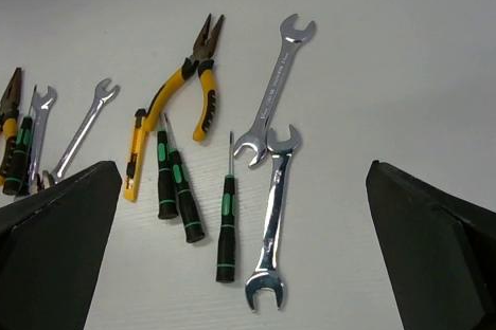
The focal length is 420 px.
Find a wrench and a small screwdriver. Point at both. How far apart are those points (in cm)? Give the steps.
Wrench: at (294, 37), depth ≈ 45.5 cm
Small screwdriver: at (226, 268), depth ≈ 35.8 cm
Difference in the image plane ≈ 22.7 cm
Depth difference = 45.5 - 35.8 = 9.7 cm
Straight-line distance = √(difference in the image plane² + depth difference²) = √(22.7² + 9.7²) = 24.7 cm
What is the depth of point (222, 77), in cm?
46.1
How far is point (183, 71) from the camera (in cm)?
46.1
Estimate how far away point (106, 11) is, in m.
0.552
